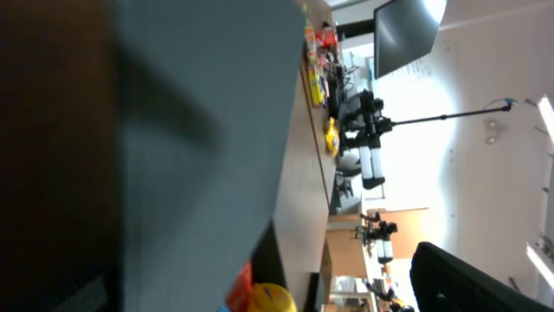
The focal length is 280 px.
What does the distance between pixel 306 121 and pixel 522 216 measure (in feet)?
12.563

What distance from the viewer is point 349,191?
145.96 inches

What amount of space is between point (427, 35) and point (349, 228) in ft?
6.332

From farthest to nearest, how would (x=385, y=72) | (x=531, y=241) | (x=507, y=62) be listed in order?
(x=531, y=241), (x=507, y=62), (x=385, y=72)

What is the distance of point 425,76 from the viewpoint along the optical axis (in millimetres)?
3178

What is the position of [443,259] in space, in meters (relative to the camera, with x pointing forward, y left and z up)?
(0.078, -0.046, -0.029)

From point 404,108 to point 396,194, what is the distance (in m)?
1.092

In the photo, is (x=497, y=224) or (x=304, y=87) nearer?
(x=304, y=87)

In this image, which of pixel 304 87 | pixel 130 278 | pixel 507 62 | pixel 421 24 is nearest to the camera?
pixel 130 278

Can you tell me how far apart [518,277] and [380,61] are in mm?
3728

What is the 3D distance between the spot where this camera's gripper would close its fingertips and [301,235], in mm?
596

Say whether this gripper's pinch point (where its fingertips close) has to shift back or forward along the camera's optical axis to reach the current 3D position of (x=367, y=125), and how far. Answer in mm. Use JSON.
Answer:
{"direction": "forward", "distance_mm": 1443}

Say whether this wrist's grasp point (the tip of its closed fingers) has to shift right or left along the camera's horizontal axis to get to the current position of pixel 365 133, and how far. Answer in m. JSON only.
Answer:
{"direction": "right", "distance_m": 0.468}

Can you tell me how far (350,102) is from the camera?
1782 millimetres

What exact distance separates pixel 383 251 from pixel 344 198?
927 mm

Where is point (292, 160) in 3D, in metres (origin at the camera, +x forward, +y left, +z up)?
(0.653, -0.030, -0.010)

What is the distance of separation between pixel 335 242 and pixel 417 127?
1679 mm

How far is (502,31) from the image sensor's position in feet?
9.484

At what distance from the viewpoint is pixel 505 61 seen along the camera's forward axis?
2.954 m

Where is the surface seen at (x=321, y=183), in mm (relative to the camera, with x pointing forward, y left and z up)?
(973, -146, -93)

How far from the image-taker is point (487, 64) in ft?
9.835

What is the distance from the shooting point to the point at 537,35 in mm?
2829

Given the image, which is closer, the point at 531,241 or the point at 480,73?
the point at 480,73

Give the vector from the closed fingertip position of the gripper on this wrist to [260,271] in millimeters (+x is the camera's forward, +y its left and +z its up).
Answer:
(188, 18, -83)

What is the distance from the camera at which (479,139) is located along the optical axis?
10.563 feet

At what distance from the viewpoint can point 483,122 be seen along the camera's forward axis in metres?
3.164
